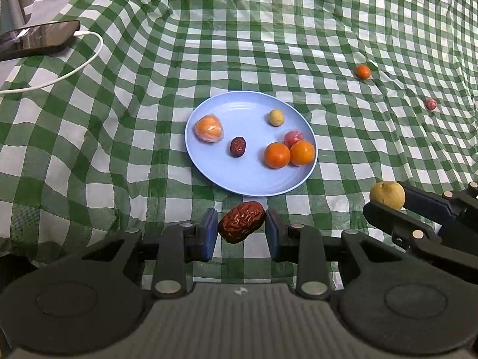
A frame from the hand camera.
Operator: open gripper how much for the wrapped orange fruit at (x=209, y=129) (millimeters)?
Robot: 40mm
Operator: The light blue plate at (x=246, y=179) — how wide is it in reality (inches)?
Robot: 7.7in
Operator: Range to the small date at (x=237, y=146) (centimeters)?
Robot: 35.0cm
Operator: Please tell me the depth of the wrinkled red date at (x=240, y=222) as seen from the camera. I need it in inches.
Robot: 5.4in
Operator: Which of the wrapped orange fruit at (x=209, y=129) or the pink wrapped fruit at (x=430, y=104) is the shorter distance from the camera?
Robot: the wrapped orange fruit
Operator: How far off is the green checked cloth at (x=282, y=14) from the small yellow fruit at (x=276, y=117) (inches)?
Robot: 13.9in
